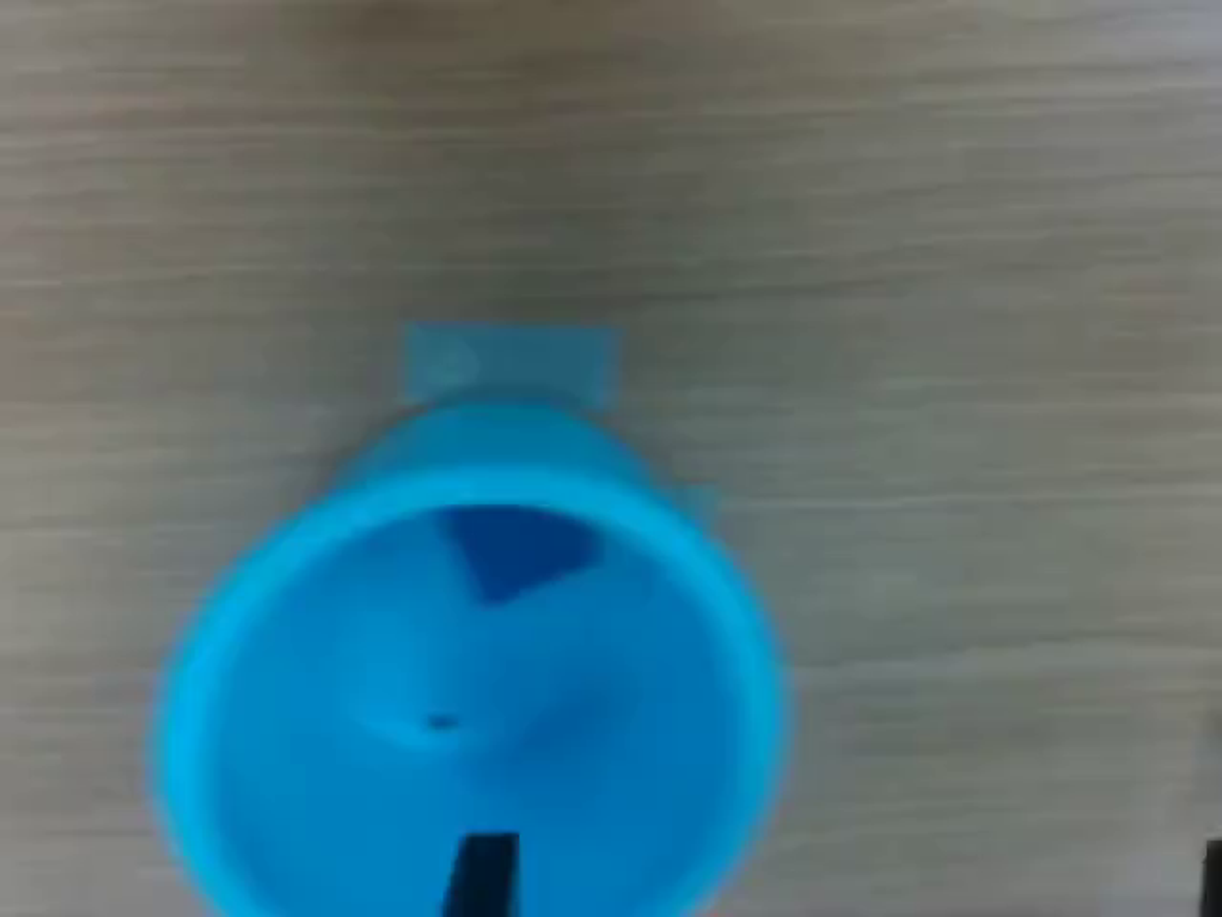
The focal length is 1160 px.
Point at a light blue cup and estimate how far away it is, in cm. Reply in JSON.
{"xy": [493, 639], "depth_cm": 26.2}
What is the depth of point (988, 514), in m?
0.267
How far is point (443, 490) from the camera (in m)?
0.173
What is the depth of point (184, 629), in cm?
25.9
